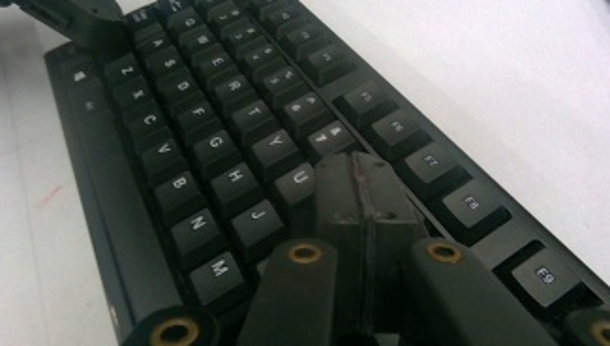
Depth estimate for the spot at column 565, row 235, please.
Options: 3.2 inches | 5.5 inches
5.5 inches
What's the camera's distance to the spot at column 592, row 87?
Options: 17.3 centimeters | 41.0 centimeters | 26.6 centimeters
17.3 centimeters
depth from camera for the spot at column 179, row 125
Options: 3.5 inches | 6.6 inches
6.6 inches
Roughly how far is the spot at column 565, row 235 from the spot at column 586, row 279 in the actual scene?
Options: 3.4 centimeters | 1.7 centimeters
3.4 centimeters
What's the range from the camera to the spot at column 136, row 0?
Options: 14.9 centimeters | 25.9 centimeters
25.9 centimeters
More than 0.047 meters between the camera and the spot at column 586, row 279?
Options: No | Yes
Yes
